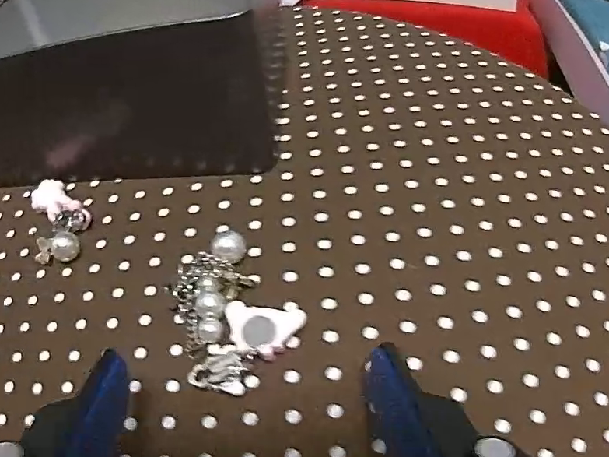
Is the breadth of the white charm located at (259,330) smaller than 1 cm? Answer: No
camera to the box distance pls
(Unit: centimeters) Answer: 15.6 cm
how far away is the white charm located at (259,330) from the camera in this shot
(Unit: centimeters) Answer: 14.0 cm
